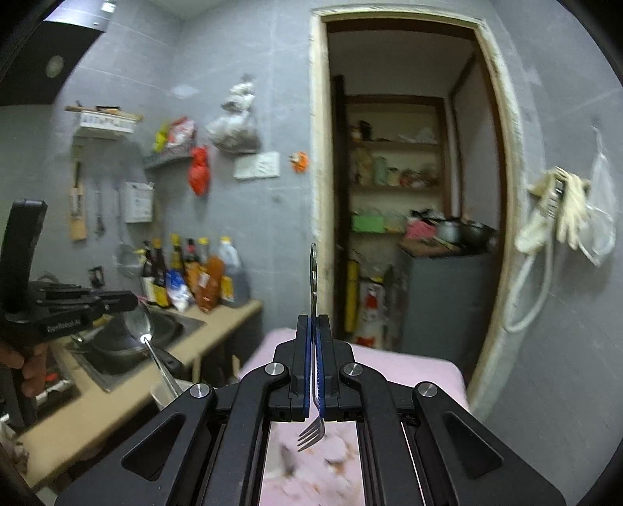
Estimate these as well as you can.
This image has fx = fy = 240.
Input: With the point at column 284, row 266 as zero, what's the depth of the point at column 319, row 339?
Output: -754 mm
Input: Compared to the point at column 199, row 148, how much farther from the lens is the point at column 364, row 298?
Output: 1068 mm
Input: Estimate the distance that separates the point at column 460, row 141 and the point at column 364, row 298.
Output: 1492 mm
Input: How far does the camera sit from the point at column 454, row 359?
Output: 1115 mm
